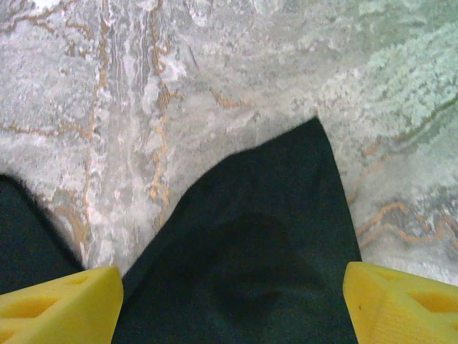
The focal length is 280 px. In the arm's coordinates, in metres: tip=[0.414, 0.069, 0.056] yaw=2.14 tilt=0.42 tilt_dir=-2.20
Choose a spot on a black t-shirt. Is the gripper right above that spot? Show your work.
Black t-shirt: pixel (265, 251)
Going straight down, the gripper lands at: (245, 245)
Error right in the picture: about 0.009 m
Error up in the picture: about -0.003 m
Picture right, in the arm's axes = (cos(yaw), sin(yaw)) = (cos(2.14), sin(2.14)) = (-0.539, 0.842)
Picture up, in the arm's axes = (-sin(yaw), cos(yaw)) = (-0.842, -0.539)
Move = error right * picture right + error up * picture up = 0.009 * (-0.539, 0.842) + (-0.003) * (-0.842, -0.539) = (-0.002, 0.009) m
Target = tip + move = (0.414, 0.069) + (-0.002, 0.009) = (0.412, 0.078) m
Length of the move = sqrt((-0.002)^2 + 0.009^2) = 0.009 m
Lined up (within 0.02 m)? 0.009 < 0.02, so yes
